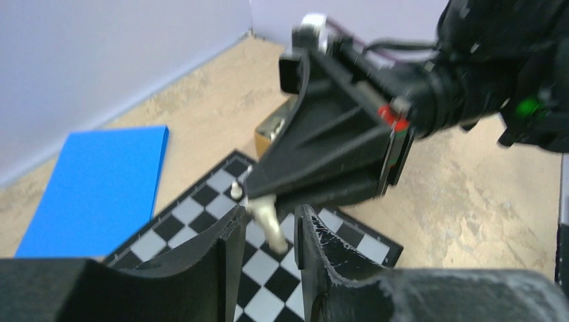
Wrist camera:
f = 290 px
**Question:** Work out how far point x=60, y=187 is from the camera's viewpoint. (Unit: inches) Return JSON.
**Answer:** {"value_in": 16.5}

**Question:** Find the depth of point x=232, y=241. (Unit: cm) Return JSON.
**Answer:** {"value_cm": 10.6}

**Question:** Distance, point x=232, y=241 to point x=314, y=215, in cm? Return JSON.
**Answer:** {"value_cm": 3.8}

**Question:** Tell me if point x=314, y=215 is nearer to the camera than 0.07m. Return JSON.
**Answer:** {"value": false}

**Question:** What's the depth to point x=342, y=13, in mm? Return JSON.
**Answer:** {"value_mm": 638}

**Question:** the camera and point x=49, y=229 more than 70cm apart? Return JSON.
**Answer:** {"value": false}

